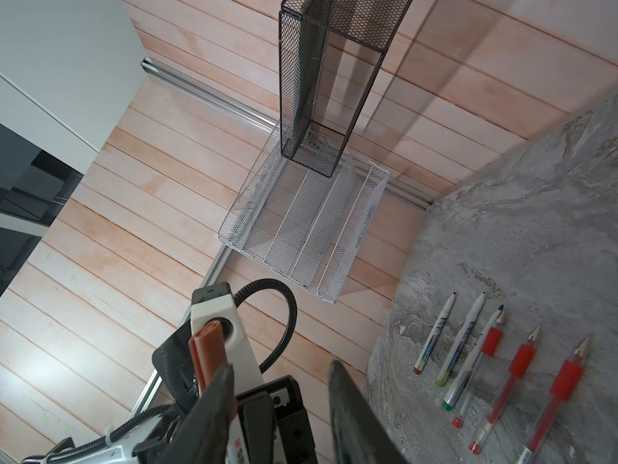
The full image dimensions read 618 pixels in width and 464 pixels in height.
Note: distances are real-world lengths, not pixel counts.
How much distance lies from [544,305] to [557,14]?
0.324 m

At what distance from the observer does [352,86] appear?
1.764 ft

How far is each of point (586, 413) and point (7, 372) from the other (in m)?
1.074

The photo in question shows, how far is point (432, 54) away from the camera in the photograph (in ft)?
1.465

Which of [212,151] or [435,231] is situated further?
[212,151]

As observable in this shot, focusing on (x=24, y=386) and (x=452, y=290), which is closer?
(x=452, y=290)

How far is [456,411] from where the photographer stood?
0.330 m

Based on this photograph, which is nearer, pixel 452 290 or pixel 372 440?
pixel 372 440

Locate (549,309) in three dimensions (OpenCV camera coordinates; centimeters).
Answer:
(23.4, 7.1, 28.2)

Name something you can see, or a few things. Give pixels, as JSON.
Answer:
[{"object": "brown cap", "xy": [205, 354]}]

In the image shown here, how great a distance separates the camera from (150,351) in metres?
0.636

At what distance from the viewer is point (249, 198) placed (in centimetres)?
64.6

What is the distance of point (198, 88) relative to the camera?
0.774 m

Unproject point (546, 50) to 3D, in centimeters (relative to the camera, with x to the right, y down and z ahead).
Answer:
(31.4, -22.6, 37.8)

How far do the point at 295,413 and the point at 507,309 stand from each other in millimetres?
285

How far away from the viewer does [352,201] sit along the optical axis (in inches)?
27.11

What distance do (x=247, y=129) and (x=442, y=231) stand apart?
595 mm

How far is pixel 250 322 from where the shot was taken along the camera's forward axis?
0.671 meters
